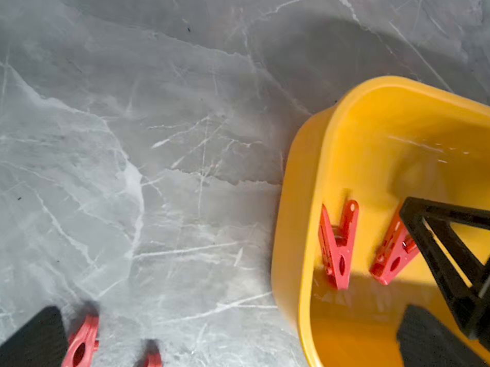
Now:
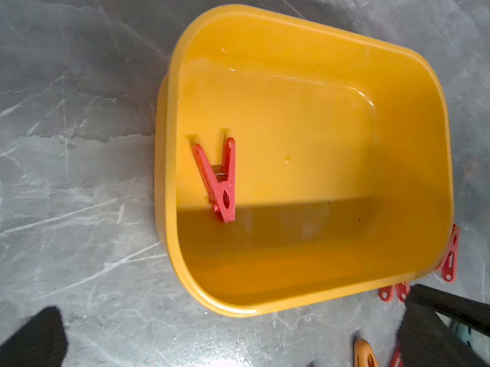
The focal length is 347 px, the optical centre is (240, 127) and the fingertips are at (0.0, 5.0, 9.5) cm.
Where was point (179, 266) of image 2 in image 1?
[305, 328]
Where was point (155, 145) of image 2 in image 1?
[281, 196]
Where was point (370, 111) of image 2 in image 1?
out of view
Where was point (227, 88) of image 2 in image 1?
[364, 153]
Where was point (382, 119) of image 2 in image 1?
out of view
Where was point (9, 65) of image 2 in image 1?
[166, 102]
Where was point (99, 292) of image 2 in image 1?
[209, 330]
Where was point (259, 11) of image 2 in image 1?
[415, 84]
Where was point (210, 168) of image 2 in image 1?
[330, 229]
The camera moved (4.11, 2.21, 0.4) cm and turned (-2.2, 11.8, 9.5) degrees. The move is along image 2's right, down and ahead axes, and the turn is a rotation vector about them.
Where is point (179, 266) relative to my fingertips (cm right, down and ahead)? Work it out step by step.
In image 1: (305, 328)
Lens distortion: small
Without the rotation = (305, 328) rotated by (2.2, -11.8, -9.5) degrees = (262, 299)
Parallax in x = 262 − 179 = 83 px
Pixels from centre = 262 − 240 = 22 px
Depth = (focal length × move right − pixels from centre × move ahead) / parallax = (347 × 4.11 − 22 × 0.4) / 83 = (1426.17 − 8.8) / 83 = 1417.37 / 83 = 17.1 cm
Right of the camera ≈ -3.0 cm
Down from the camera ≈ 6.4 cm
From the fingertips = (right, down, depth) − fingertips = (-3.0, 6.4, 17.1) − (0.0, 5.0, 9.5) = (-3.0, 1.4, 7.6) cm
Between the fingers? no
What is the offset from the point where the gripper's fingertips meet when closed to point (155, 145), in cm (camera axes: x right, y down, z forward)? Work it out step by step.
In image 1: (281, 196)
Lens distortion: small
Without the rotation = (281, 196) rotated by (2.2, -11.8, -9.5) degrees = (219, 180)
Parallax in x = 219 − 155 = 64 px
Pixels from centre = 219 − 240 = -21 px
Depth = (focal length × move right − pixels from centre × move ahead) / parallax = (347 × 4.11 − (-21) × 0.4) / 64 = (1426.17 − (-8.4)) / 64 = 1434.57 / 64 = 22.4 cm
Right of the camera = (x − centre x) × depth / focal length = (155 − 240) × 22.4 / 347 = -5.5 cm
Down from the camera = (y − centre y) × depth / focal length = (145 − 127) × 22.4 / 347 = 1.2 cm
From the fingertips = (right, down, depth) − fingertips = (-5.5, 1.2, 22.4) − (0.0, 5.0, 9.5) = (-5.5, -3.8, 12.9) cm
Between the fingers? no
